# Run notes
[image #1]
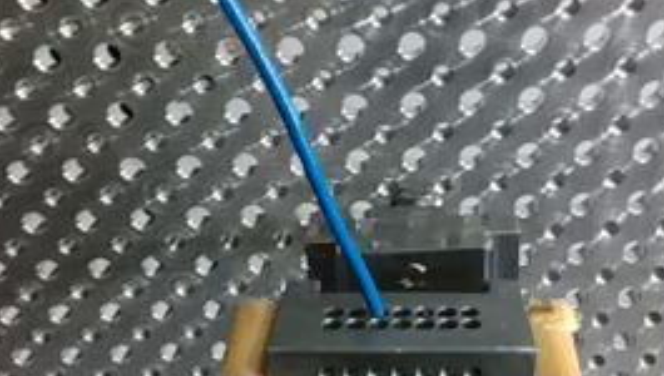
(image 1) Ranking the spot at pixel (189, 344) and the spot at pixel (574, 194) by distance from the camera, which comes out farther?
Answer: the spot at pixel (189, 344)
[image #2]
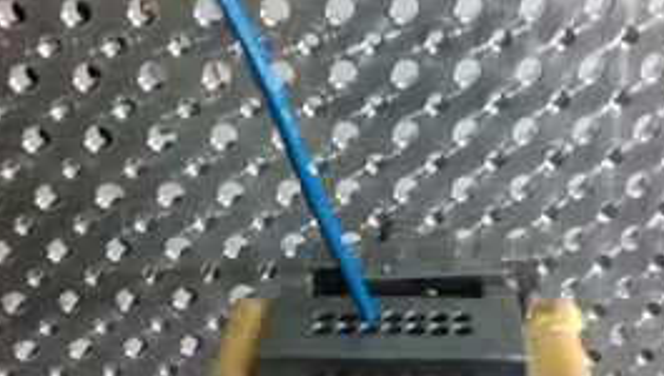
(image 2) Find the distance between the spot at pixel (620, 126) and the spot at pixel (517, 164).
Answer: 36mm
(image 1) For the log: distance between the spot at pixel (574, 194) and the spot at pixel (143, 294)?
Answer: 167mm
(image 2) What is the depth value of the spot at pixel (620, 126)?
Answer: 244mm
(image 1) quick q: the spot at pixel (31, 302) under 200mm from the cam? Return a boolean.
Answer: false
